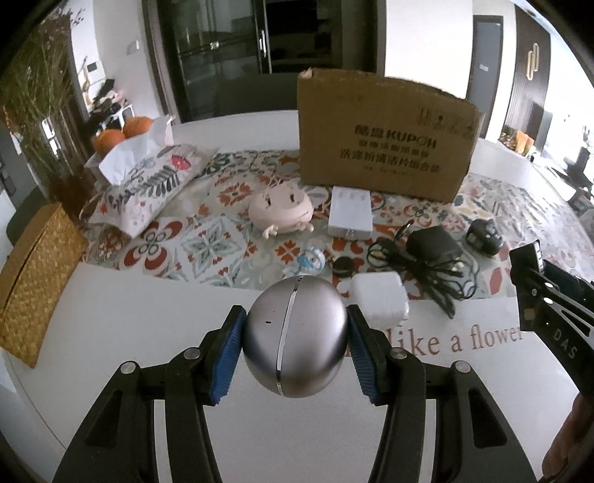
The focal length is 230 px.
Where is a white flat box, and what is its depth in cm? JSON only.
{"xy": [351, 215], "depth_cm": 24.7}
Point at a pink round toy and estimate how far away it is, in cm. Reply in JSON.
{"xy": [280, 211], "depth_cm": 22.7}
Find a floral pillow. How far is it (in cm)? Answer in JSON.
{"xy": [149, 185], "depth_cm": 26.7}
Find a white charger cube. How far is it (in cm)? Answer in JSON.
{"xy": [379, 301], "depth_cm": 16.6}
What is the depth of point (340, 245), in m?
0.241
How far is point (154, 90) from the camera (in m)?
1.142
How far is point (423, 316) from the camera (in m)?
0.182
